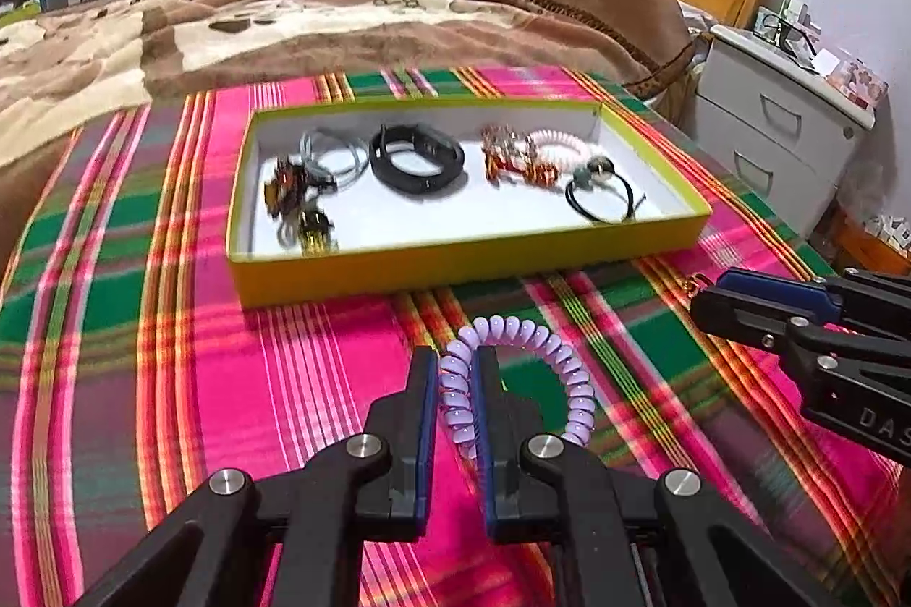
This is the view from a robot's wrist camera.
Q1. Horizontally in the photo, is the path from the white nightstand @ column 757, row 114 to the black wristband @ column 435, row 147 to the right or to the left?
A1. left

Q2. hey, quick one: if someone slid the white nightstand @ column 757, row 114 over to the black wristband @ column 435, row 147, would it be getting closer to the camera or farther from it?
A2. closer

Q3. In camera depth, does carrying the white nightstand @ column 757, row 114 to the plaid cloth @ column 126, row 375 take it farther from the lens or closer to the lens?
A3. closer

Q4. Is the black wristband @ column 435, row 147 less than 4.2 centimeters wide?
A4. no

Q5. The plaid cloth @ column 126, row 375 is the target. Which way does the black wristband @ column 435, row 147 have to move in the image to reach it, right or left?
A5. left

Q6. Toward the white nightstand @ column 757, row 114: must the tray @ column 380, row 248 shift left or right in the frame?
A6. right

